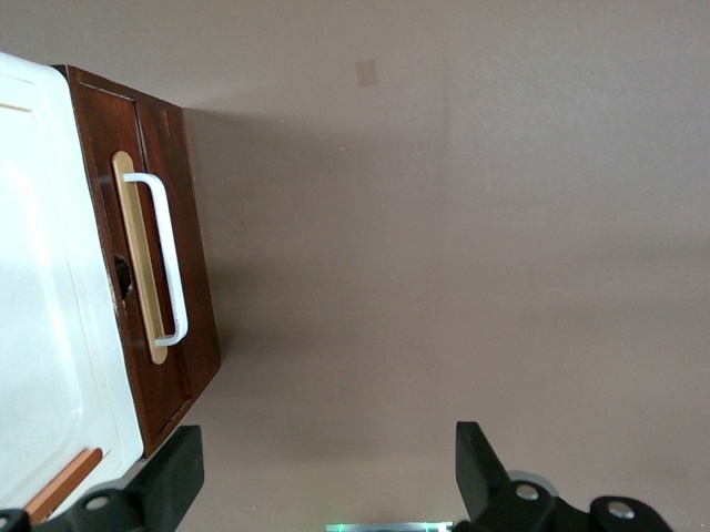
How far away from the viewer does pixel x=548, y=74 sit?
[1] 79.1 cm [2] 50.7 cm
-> 2
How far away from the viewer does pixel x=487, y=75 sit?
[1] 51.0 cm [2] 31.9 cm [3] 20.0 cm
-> 1
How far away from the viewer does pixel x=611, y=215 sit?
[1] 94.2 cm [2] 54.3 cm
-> 2
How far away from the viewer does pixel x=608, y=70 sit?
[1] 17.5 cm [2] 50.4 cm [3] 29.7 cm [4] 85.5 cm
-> 2
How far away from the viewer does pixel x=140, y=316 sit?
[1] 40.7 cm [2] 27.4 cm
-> 1
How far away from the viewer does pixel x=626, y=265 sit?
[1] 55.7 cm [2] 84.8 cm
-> 1
